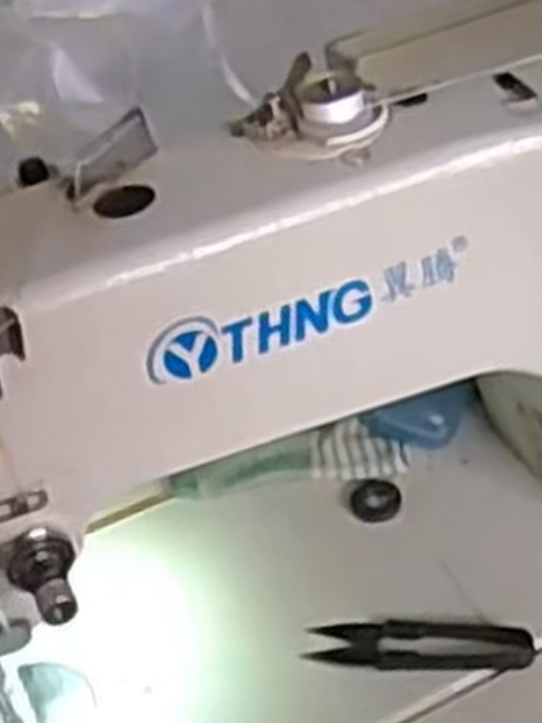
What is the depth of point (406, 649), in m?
0.57
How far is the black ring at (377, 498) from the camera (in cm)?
64.3
